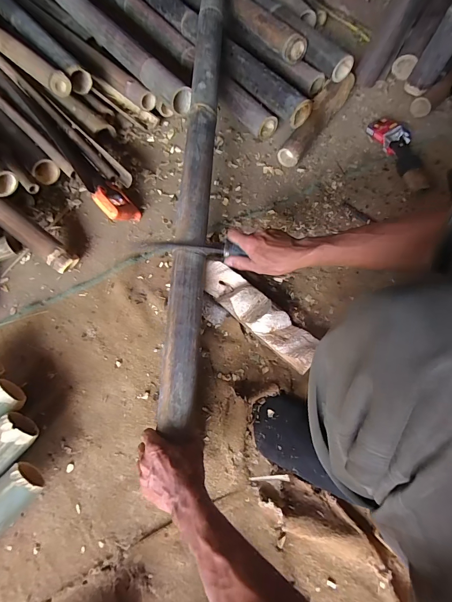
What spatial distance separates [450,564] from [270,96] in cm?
92.6

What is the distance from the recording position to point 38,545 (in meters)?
0.524

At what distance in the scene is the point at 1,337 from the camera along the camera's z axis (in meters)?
0.665

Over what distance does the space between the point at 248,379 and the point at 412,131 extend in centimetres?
78.9

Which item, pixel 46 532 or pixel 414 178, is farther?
pixel 414 178

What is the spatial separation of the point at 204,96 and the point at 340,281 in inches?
20.54

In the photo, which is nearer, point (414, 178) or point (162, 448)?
point (162, 448)

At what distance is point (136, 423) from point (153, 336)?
0.557 ft

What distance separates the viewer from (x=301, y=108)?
802 millimetres

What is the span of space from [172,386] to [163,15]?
114.5cm

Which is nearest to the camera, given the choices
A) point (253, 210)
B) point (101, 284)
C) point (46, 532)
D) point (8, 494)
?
point (8, 494)

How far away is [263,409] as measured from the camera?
589 mm

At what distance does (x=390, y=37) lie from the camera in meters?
0.864

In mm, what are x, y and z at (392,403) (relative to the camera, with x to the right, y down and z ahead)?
(92, 57, 181)

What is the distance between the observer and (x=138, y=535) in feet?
1.727

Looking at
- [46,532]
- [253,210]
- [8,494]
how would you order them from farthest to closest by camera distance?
[253,210], [46,532], [8,494]

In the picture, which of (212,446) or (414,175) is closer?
(212,446)

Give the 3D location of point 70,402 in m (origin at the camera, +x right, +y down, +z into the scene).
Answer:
(-0.293, 0.192, 0.615)

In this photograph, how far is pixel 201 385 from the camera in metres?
0.622

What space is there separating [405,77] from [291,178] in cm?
49.3

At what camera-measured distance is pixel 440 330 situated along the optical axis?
0.174 metres

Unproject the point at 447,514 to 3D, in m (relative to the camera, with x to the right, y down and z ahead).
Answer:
(0.135, 0.130, 0.199)

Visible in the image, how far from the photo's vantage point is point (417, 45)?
940 millimetres
